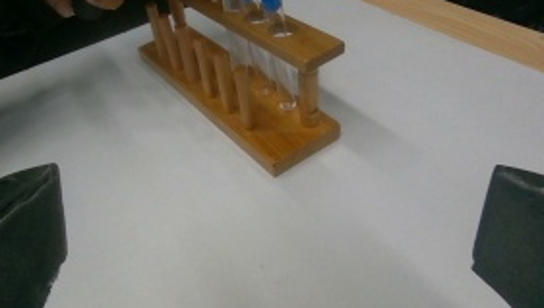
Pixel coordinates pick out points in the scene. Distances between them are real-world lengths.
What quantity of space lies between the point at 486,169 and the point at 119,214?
26.5cm

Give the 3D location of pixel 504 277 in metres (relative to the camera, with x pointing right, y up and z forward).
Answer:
(0.045, -0.024, 0.086)

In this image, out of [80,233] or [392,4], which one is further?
[392,4]

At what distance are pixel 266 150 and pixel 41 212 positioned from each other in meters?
0.250

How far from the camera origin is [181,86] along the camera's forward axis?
392 mm

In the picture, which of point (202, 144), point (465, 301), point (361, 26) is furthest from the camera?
point (361, 26)

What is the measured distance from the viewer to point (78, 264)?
10.64 inches

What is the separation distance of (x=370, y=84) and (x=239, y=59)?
123 mm

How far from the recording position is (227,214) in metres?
0.295

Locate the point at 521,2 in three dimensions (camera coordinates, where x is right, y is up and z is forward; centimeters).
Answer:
(80.7, 49.2, 146.3)

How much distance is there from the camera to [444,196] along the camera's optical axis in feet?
0.976

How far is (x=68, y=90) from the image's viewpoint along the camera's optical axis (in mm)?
424

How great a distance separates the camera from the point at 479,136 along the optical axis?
0.338 m

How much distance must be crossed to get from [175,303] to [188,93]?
0.659 feet

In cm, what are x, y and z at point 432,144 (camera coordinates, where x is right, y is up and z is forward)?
(12.1, 0.7, 33.5)

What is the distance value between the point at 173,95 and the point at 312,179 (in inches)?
6.69

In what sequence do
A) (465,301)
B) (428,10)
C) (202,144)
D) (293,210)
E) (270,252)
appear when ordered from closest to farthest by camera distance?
1. (465,301)
2. (270,252)
3. (293,210)
4. (202,144)
5. (428,10)

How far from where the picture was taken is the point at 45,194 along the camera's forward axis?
0.243ft

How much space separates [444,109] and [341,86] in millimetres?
88

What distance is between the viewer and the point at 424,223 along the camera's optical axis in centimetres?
28.3

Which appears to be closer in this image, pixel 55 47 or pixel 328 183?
pixel 328 183

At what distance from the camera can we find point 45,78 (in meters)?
0.445

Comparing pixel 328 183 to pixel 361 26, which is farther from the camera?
pixel 361 26
